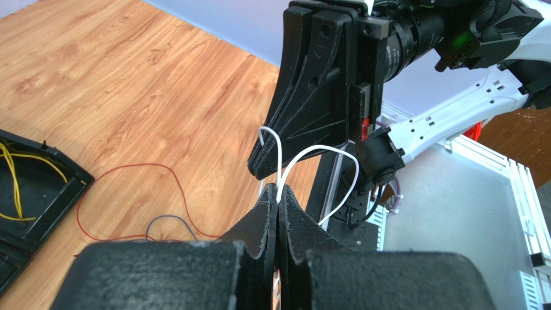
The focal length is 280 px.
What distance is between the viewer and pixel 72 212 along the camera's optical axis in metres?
0.409

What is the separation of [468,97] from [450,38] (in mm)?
233

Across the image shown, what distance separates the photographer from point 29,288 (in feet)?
1.152

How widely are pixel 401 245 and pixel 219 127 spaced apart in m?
0.435

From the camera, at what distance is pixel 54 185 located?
42.0cm

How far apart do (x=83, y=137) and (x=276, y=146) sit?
433 millimetres

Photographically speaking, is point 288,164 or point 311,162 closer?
point 288,164

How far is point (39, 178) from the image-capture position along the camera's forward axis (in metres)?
0.418

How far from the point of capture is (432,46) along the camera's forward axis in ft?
0.782

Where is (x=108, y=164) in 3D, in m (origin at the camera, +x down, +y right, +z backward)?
(0.011, -0.286, -0.464)

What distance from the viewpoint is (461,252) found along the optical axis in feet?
1.924

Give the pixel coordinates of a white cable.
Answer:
(319, 147)

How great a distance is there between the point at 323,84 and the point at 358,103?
0.106 feet

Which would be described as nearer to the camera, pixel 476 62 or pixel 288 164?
pixel 288 164

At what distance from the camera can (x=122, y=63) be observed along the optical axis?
0.584m

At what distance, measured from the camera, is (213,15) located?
2.473 ft

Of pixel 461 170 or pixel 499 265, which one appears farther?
pixel 461 170

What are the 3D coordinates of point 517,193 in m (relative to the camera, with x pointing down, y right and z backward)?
(0.095, 0.635, -0.737)
